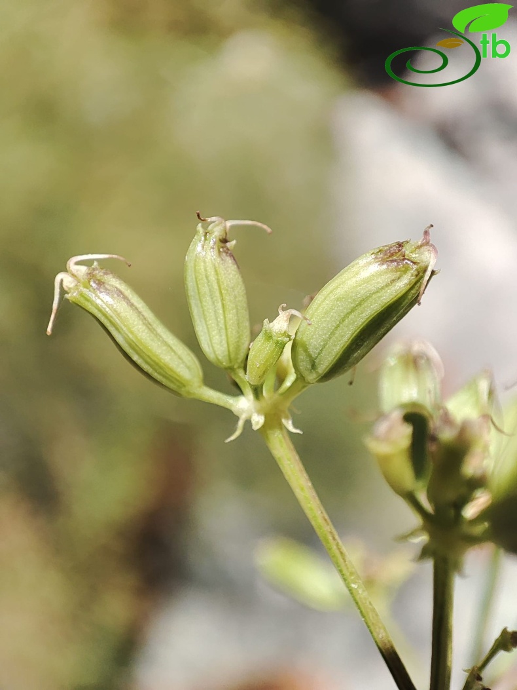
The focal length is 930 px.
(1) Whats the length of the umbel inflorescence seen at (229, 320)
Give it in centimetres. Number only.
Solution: 1.4
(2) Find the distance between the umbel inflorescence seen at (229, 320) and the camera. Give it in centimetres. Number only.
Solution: 3.6
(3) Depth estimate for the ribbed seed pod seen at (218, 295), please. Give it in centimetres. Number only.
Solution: 3.6
